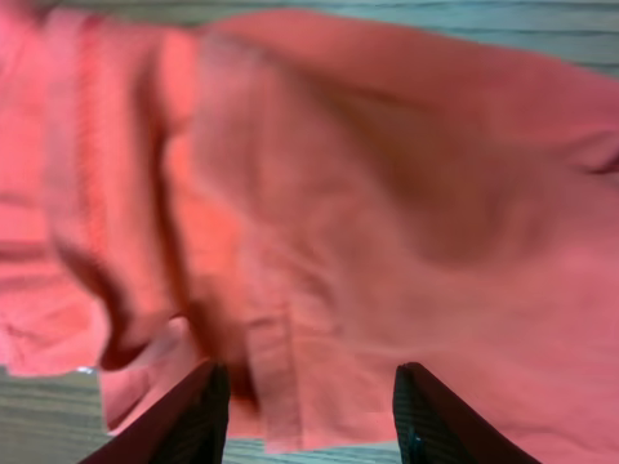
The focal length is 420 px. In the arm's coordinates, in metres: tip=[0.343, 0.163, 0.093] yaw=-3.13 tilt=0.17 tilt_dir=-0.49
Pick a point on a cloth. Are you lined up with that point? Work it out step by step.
Cloth: at (303, 195)
Spot straight below the gripper: (341, 245)
Error right in the picture ≈ -0.016 m
Error up in the picture ≈ 0.021 m
Picture right, in the arm's axes = (cos(yaw), sin(yaw)) = (cos(-3.13), sin(-3.13)) = (-1.000, -0.012)
Picture up, in the arm's axes = (-sin(yaw), cos(yaw)) = (0.012, -1.000)
Move = error right × picture right + error up × picture up = -0.016 × (-1.000, -0.012) + 0.021 × (0.012, -1.000) = (0.016, -0.021) m
New position = tip + move = (0.343, 0.163) + (0.016, -0.021) = (0.359, 0.142) m
Distance to move = √(0.016² + (-0.021)²) = 0.026 m
Lined up (within 0.02 m)? 0.026 ≥ 0.02, so no
